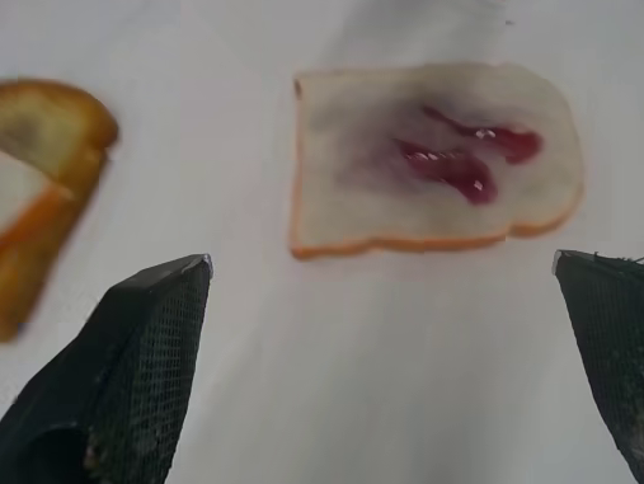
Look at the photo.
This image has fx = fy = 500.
Taking 15 centimetres as the threshold, is the slice at pixel (356, 188) beyond it from the camera?
Yes.
The spot at (181, 292): more than 5 centimetres from the lens or not?
Yes.
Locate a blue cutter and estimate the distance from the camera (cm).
Not in the image.
